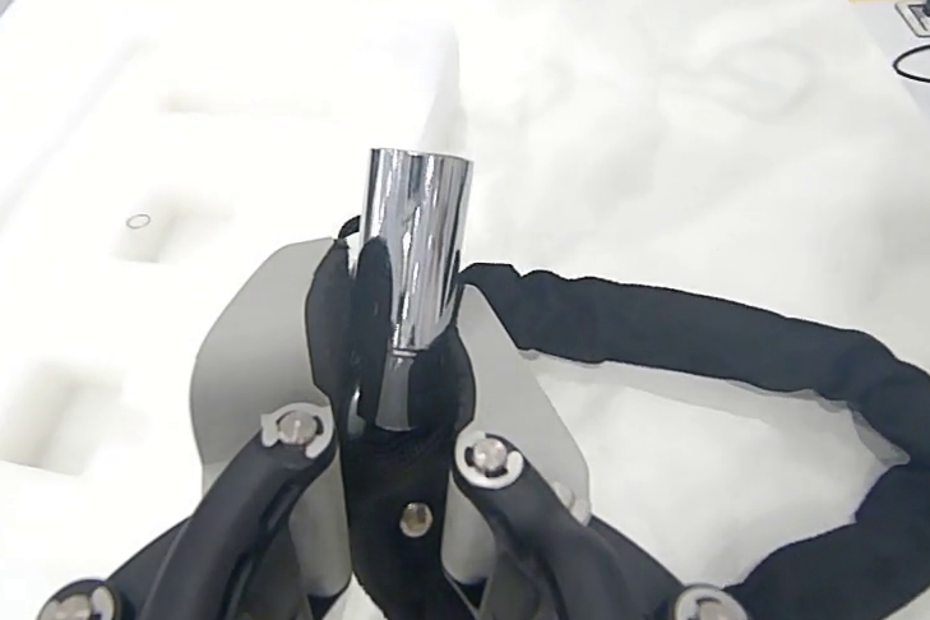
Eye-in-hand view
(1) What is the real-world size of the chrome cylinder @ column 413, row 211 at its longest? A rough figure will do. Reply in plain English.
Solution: The real-world length of the chrome cylinder @ column 413, row 211 comes to approximately 5 cm.
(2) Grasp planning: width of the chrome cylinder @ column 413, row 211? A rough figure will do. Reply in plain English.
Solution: Side to side, the width of the chrome cylinder @ column 413, row 211 is about 2 cm.
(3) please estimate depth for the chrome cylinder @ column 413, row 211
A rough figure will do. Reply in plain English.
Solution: The camera sees the chrome cylinder @ column 413, row 211 at a depth of 11 cm.
